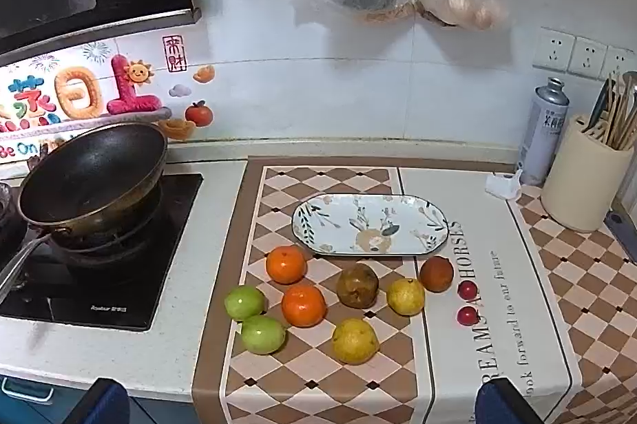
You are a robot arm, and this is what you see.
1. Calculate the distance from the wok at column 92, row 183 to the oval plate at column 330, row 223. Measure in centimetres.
49.2 cm.
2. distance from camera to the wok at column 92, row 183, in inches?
31.1 in.
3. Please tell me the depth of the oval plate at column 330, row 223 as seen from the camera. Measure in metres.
0.766 m.
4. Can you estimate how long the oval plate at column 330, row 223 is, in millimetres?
281 mm.
